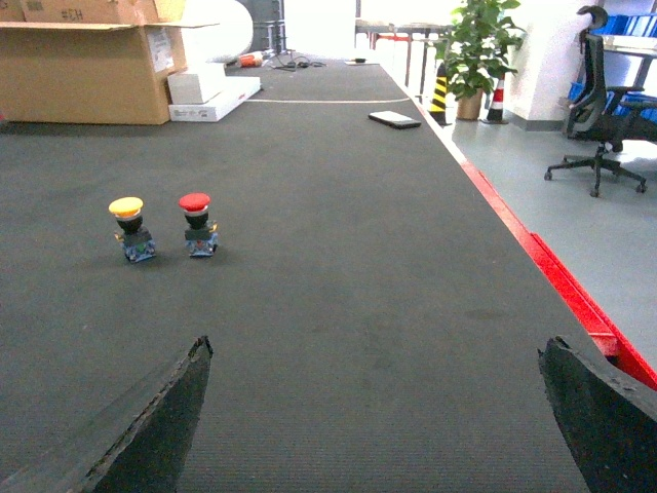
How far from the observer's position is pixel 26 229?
62.3cm

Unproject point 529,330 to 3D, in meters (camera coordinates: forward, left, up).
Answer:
(0.437, -0.206, -0.081)

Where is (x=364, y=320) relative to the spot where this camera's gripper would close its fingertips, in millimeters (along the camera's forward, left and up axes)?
(346, -23, -50)

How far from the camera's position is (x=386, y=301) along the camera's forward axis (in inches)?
18.80

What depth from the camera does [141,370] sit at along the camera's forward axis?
38.5 cm

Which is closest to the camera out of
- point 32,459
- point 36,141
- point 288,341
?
point 32,459

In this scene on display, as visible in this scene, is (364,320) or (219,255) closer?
(364,320)

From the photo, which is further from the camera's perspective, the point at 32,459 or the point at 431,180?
the point at 431,180

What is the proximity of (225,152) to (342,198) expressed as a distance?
372mm

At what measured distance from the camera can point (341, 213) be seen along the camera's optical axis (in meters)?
0.684

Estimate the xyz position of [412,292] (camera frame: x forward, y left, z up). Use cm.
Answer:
(49.5, -9.2, -4.6)

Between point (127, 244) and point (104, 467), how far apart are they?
52.0 cm

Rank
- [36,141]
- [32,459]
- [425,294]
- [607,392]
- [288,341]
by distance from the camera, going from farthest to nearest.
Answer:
[36,141] > [425,294] > [288,341] > [32,459] > [607,392]

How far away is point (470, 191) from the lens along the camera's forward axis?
2.538ft

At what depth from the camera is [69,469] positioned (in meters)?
0.060

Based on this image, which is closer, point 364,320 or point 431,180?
point 364,320

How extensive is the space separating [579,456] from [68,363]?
43.7 cm

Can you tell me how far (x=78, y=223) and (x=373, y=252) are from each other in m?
0.461

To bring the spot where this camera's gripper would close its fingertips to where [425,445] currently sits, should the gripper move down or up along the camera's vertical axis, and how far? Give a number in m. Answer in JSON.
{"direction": "down", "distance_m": 0.129}

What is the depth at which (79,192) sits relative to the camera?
0.751 metres

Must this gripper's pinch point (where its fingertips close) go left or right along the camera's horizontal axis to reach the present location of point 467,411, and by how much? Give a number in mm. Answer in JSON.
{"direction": "right", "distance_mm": 104}

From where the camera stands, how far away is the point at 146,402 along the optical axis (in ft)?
0.244

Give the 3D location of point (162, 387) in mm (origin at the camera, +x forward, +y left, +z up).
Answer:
(78, 33, -25)

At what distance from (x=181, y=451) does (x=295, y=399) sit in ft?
0.936

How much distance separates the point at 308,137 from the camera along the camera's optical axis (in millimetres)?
1073

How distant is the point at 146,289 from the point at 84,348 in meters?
0.101

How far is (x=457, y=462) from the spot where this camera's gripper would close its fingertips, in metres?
0.267
